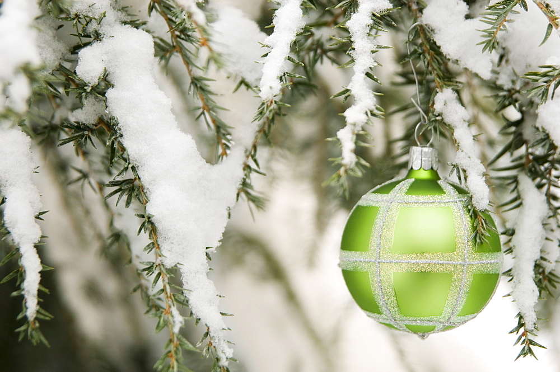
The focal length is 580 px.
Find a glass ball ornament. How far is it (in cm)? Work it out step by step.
Pixel: (419, 252)
Endpoints: (410, 150), (441, 331)
Size in the image = √((441 - 410)² + (331 - 150)²) = 184 px
Real size ≈ 7.5 cm
Distance = focal length · real size / size in the image = 580 · 7.5 / 184 = 23.6 cm
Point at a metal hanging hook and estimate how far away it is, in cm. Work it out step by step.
Pixel: (418, 91)
Endpoints: (410, 27), (425, 145)
Size in the image = √((425 - 410)² + (145 - 27)²) = 119 px
Real size ≈ 5.4 cm
Distance = focal length · real size / size in the image = 580 · 5.4 / 119 = 26.3 cm
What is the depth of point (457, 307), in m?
0.24
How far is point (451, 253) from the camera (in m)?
0.23
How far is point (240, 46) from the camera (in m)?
0.25
